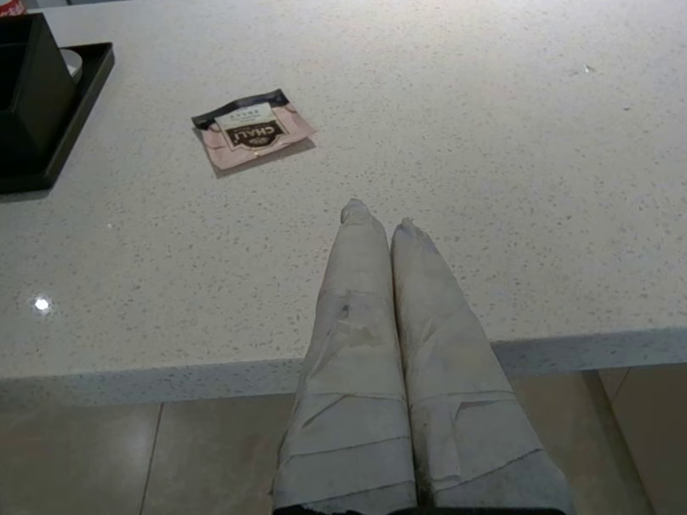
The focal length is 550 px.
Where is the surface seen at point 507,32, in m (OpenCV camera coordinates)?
(0.176, -0.240, 0.597)

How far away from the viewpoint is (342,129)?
1.606ft

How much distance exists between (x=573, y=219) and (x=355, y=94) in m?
0.241

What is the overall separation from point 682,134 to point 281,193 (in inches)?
12.99

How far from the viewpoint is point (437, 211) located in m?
0.407

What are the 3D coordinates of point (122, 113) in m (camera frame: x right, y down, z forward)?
(-0.214, -0.139, 0.538)

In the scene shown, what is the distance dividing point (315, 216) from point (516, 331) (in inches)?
6.57

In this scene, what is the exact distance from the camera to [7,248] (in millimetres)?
412

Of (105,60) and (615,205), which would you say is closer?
(615,205)

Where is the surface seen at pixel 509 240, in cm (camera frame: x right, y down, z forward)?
(11.5, -1.1, 38.1)

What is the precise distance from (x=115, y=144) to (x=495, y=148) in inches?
13.13

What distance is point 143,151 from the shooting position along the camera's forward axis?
0.491 metres

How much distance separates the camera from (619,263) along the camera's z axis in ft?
1.182

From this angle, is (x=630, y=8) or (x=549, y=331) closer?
(x=549, y=331)

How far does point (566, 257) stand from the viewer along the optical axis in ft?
1.205

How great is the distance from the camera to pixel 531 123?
0.475 meters

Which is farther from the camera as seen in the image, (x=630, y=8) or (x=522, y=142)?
(x=630, y=8)

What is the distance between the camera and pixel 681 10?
60.6 cm

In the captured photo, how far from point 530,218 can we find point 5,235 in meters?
0.396

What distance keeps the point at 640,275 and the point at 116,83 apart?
52.3 centimetres

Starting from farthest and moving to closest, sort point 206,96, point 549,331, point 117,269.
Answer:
point 206,96 → point 117,269 → point 549,331

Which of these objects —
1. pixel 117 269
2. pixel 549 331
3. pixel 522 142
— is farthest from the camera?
pixel 522 142

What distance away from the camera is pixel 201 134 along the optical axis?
50.2 centimetres
